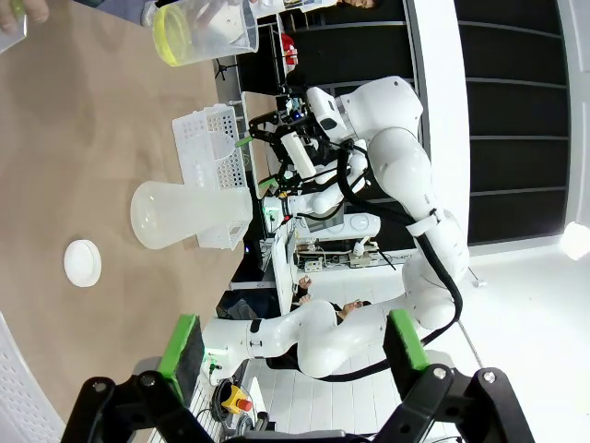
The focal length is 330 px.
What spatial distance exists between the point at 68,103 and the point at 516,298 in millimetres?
4764

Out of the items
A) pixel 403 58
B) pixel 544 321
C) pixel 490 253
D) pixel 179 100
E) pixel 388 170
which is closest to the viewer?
pixel 388 170

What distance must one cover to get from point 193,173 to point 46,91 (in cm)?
35.9

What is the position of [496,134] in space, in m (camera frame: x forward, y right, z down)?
(4.058, 2.921, -1.345)

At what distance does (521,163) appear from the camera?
4.22 m

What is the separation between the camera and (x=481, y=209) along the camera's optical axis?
456.9 cm

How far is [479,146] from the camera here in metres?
4.16

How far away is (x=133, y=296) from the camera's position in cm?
42.1

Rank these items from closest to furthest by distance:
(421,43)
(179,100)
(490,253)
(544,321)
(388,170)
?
(388,170) < (179,100) < (544,321) < (421,43) < (490,253)

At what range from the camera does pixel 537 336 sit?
9.726ft

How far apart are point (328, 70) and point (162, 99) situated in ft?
13.29

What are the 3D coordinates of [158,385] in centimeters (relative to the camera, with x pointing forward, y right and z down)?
(9.2, -4.3, 5.0)

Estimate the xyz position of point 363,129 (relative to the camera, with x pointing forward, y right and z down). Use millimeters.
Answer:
(533, 117, -164)

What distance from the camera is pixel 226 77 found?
375.7cm

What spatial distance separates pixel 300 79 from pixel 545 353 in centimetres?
448.0

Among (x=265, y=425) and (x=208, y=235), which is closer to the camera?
(x=208, y=235)

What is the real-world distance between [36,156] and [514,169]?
5468mm

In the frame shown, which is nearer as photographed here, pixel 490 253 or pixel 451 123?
pixel 451 123

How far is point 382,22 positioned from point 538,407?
474.4 cm

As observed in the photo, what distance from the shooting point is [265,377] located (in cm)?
327.0

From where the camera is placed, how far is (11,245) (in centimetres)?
22.2

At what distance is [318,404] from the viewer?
284.2 centimetres

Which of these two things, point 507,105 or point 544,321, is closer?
point 544,321
